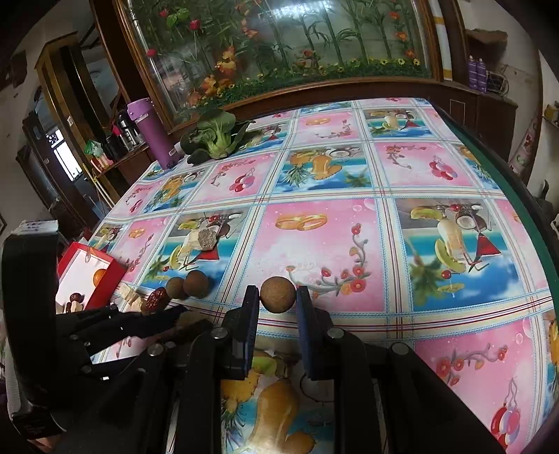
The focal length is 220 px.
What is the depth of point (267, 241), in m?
0.210
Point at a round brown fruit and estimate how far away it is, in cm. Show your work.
Location: (276, 290)
Opposite edges: (277, 276), (277, 313)
Apparent size = 313 - 276 = 37 px
Actual size ≈ 2.0 cm
Depth = focal length × actual size / apparent size = 220 × 2.0 / 37 = 11.9 cm
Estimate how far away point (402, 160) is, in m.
0.243
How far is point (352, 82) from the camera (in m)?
0.859
